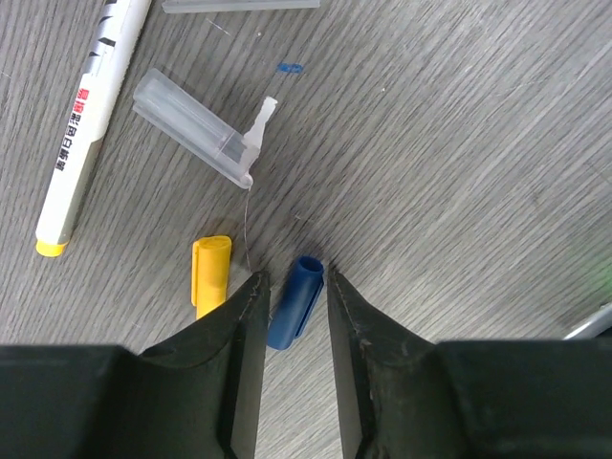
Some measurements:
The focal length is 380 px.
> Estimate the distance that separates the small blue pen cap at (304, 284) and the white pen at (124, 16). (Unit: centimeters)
approx. 10.0 centimeters
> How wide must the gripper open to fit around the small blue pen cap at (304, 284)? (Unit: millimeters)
approx. 13 millimeters
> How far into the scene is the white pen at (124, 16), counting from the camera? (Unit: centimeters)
approx. 9.9 centimeters
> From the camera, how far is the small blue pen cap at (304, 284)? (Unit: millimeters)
approx. 141 millimeters
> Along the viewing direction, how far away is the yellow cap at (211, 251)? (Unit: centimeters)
approx. 13.3 centimeters
